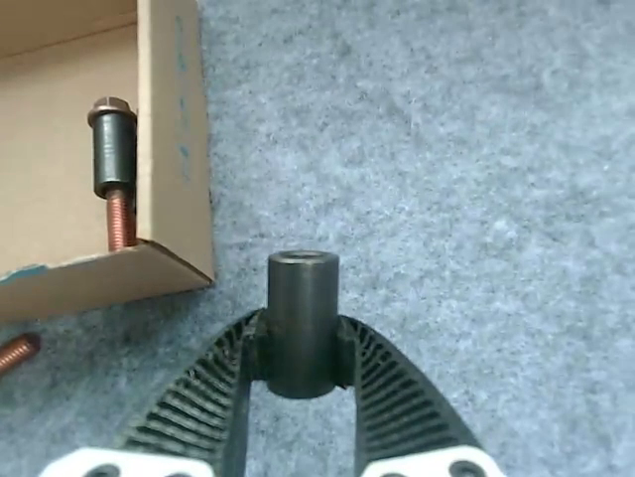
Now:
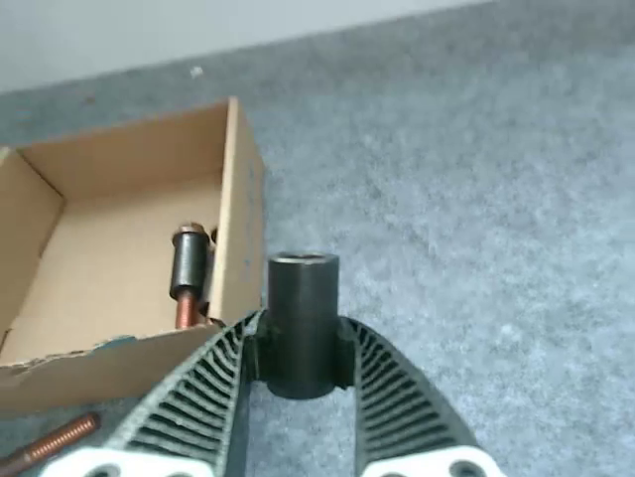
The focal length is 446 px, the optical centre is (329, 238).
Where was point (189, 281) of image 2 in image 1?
[117, 177]
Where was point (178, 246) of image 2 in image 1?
[96, 131]
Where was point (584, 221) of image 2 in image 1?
[601, 84]
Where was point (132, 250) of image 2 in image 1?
[44, 134]
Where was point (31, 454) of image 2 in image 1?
out of view
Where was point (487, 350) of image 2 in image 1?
[476, 248]
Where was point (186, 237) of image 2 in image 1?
[105, 118]
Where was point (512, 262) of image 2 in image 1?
[511, 140]
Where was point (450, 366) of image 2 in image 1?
[434, 268]
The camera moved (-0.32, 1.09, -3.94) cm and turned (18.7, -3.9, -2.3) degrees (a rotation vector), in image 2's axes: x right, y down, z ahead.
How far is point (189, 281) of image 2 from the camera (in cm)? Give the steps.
Match in image 1: (117, 177)
Lens distortion: small
With the camera's turn undone = (117, 177) rotated by (-18.7, 3.9, 2.3) degrees = (152, 316)
Parallax in x = 152 - 189 = -37 px
Pixels from centre = 152 - 329 = -177 px
Depth = (focal length * move right - pixels from centre * move ahead) / parallax = (446 * (-0.32) - (-177) * (-3.94)) / (-37) = (-142.72 - 697.38) / (-37) = -840.1 / (-37) = 22.7 cm
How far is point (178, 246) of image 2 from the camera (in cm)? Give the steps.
Match in image 1: (96, 131)
Lens distortion: small
With the camera's turn undone = (96, 131) rotated by (-18.7, 3.9, 2.3) degrees = (140, 272)
Parallax in x = 140 - 178 = -38 px
Pixels from centre = 140 - 329 = -189 px
Depth = (focal length * move right - pixels from centre * move ahead) / parallax = (446 * (-0.32) - (-189) * (-3.94)) / (-38) = (-142.72 - 744.66) / (-38) = -887.38 / (-38) = 23.4 cm
